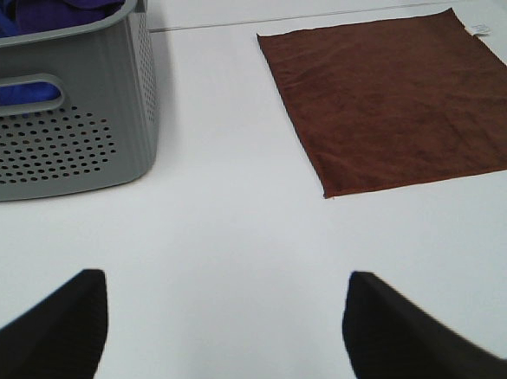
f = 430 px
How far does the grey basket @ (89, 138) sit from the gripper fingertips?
The fingertips are 325 mm from the grey basket @ (89, 138).

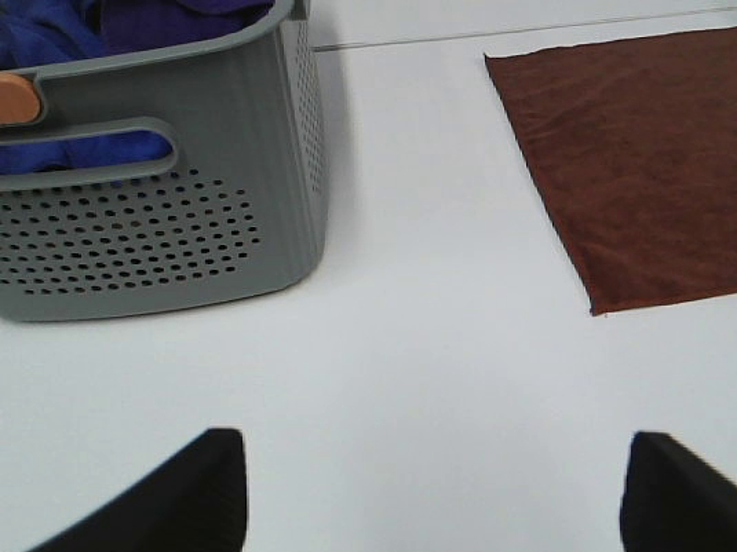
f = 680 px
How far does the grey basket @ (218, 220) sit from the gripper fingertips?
The fingertips are 325 mm from the grey basket @ (218, 220).

